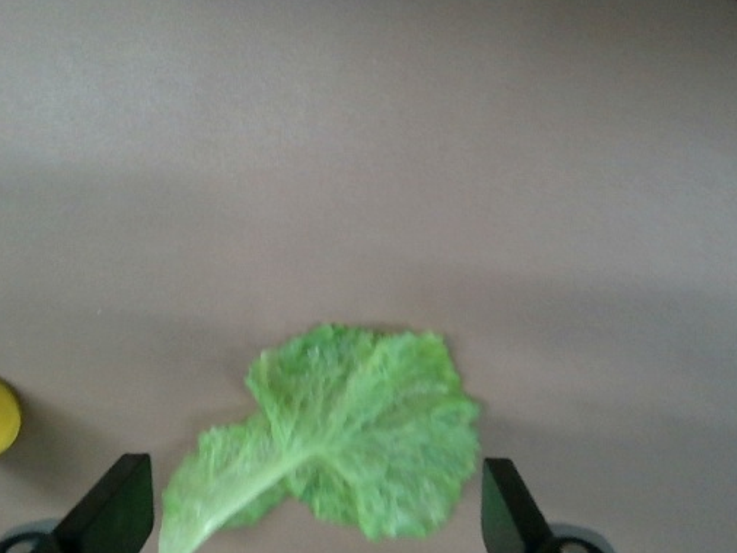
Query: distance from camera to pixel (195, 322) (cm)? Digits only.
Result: 29.6
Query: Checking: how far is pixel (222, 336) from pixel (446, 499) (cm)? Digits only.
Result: 14.4
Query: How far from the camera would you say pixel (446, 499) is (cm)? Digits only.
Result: 29.3
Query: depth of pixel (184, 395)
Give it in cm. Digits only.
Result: 30.2
